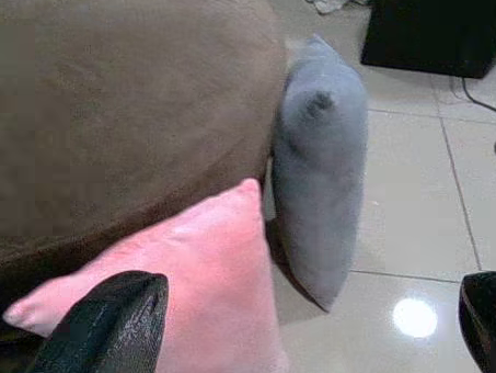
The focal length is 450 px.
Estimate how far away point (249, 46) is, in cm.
63.1
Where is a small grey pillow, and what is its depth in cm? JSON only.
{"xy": [320, 137], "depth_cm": 59.6}
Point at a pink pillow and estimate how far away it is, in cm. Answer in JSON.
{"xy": [222, 362], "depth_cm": 50.5}
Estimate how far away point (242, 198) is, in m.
0.488
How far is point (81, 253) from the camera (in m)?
0.454
